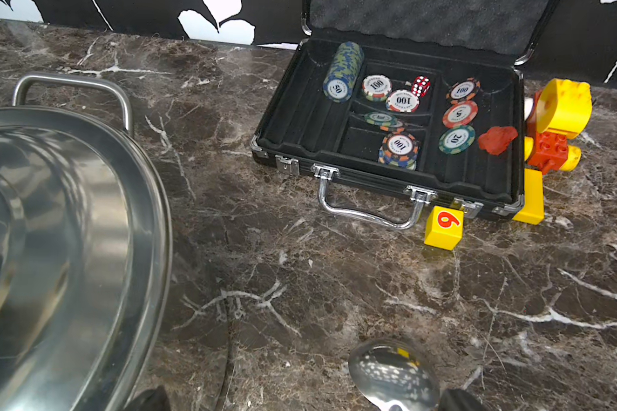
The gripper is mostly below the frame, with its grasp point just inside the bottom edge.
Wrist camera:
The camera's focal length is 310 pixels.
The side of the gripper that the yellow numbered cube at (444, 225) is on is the right.
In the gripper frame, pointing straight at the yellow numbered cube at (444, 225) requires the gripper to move down.
